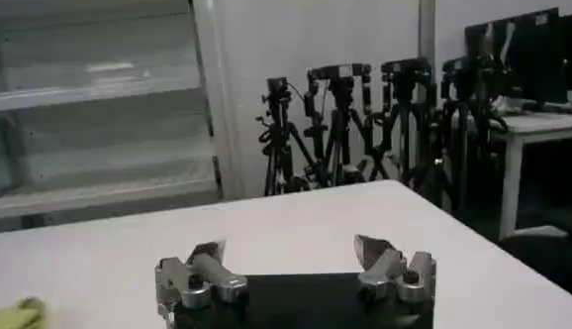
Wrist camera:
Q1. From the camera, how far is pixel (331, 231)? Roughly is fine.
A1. Approximately 2 feet

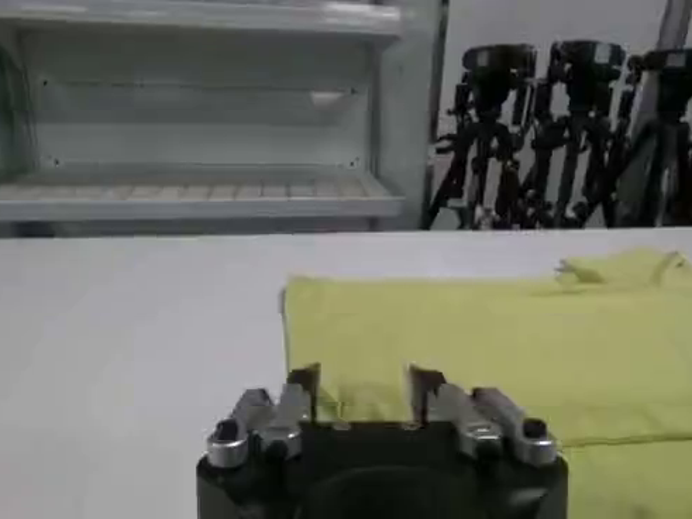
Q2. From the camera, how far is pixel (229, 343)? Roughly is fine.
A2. Approximately 1 foot

